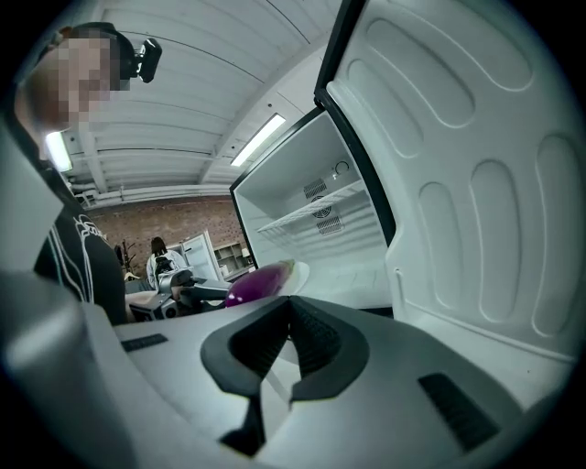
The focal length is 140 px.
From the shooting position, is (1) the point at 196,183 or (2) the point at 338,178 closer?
(2) the point at 338,178

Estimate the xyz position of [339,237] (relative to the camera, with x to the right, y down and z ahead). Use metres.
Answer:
(0.172, 0.027, 0.489)

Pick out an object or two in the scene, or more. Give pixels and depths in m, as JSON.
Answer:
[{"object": "eggplant", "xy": [258, 282], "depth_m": 0.164}]

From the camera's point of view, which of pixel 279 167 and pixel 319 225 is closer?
pixel 279 167

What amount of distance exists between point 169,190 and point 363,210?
306.4cm

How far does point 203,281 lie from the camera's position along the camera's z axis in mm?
219

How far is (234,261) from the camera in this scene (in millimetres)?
2989

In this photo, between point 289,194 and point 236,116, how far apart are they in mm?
2012

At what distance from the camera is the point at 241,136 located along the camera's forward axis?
6.925 feet

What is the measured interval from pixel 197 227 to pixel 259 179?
2906 mm

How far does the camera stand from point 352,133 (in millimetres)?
164

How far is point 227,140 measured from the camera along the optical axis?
1.830 m

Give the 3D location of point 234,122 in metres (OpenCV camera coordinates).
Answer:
(-0.851, -1.602, 1.652)

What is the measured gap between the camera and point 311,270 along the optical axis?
22.69 inches

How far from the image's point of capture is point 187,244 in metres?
1.772

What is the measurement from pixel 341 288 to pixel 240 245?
3170mm

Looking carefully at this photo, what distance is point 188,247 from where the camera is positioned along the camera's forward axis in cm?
176.7
